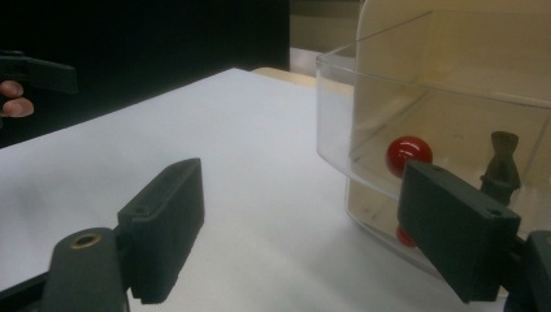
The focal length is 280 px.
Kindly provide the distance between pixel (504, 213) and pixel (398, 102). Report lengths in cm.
6.1
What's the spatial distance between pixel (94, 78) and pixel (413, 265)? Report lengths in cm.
90.4
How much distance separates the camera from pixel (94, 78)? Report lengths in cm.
80.0
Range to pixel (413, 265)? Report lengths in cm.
22.8
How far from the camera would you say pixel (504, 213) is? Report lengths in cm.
6.2
